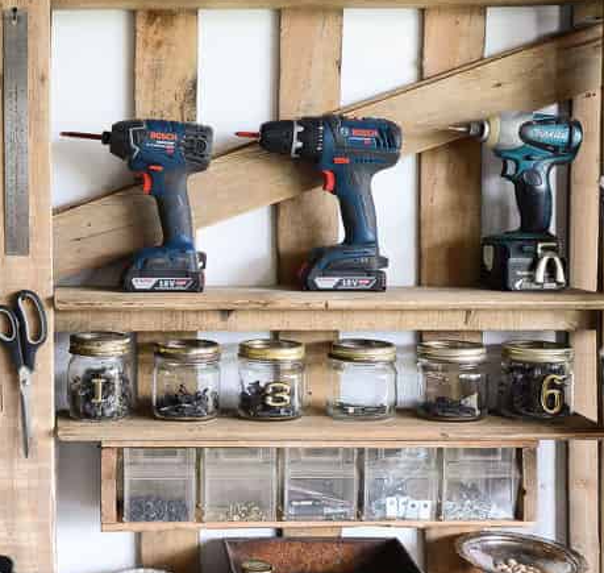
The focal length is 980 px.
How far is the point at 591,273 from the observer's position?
2.03 metres

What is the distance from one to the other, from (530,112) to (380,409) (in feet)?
2.18

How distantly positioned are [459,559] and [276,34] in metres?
1.16

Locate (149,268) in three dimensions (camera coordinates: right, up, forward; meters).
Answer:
(-0.29, 0.03, 1.84)

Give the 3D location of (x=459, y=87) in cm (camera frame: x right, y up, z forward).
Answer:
(32, 41, 199)

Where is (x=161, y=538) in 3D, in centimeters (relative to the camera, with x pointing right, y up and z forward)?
(-29, -52, 206)

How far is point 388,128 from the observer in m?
1.88

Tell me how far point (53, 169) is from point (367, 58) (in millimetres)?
692

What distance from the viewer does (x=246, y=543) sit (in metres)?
2.04

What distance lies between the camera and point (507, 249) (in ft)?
6.18

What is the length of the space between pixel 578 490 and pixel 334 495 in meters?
0.52

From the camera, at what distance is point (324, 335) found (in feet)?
6.67

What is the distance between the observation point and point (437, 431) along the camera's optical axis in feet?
6.09

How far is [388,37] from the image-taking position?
79.6 inches

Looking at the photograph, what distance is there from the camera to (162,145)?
72.2 inches

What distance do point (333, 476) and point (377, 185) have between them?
1.98 feet

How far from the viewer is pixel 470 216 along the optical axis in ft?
6.70

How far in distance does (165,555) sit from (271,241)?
0.69 meters
